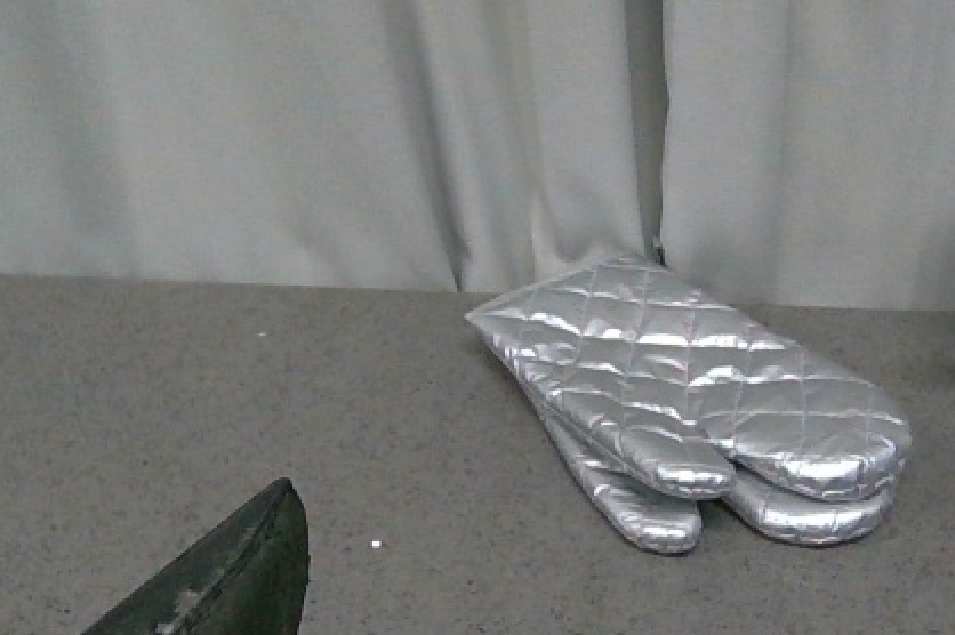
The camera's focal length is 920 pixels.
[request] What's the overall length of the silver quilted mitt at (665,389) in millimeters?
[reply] Somewhere around 275mm.
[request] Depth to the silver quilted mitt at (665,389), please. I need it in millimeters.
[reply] Close to 535mm.
